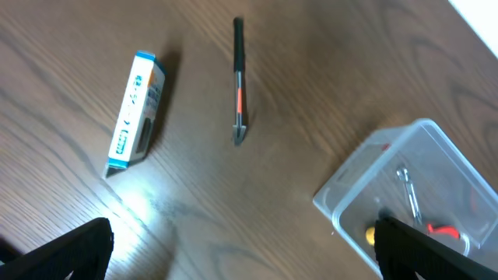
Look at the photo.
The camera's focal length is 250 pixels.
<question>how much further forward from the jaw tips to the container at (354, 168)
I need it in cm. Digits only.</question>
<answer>22.7</answer>
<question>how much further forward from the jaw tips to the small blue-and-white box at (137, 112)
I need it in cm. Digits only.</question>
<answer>19.7</answer>
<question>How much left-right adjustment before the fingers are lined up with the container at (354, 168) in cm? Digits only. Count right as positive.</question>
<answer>+14.4</answer>
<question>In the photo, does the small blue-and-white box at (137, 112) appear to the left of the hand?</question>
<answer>yes</answer>
